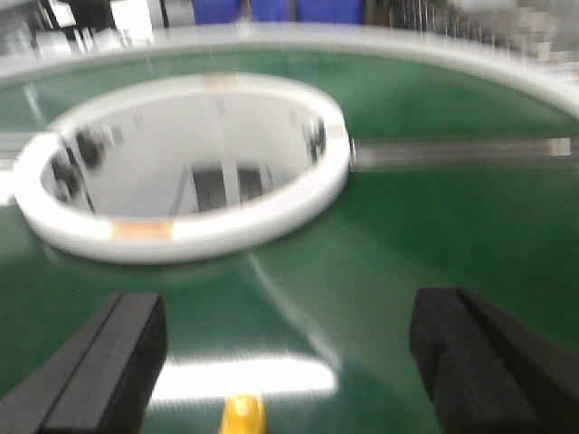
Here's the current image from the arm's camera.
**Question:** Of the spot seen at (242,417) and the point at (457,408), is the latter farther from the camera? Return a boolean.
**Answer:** false

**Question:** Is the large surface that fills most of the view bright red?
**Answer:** No, the large surface is dark green.

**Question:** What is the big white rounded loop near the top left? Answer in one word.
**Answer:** Ring

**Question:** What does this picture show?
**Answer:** A blurry view of a dark green surface with a large white ring on it, a small yellow-orange object near the bottom, and two dark gripper fingers at the lower edges.

